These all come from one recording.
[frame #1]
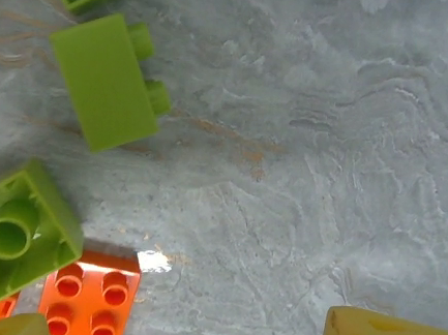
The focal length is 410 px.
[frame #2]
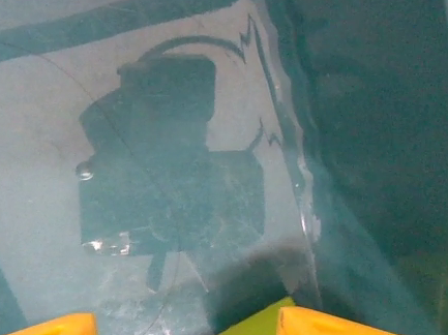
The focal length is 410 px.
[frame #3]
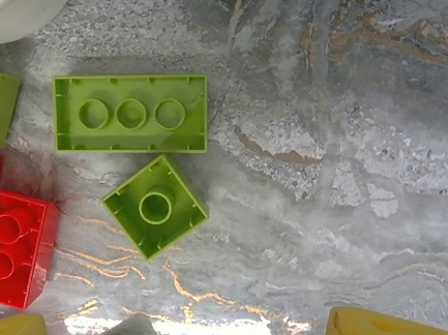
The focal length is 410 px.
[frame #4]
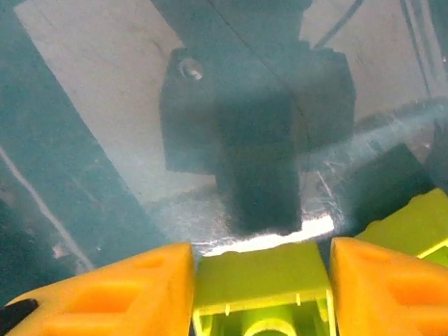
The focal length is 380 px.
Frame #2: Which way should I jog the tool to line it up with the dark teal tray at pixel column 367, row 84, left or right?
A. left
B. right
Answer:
B. right
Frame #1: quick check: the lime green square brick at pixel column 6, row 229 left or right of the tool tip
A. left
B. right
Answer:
A. left
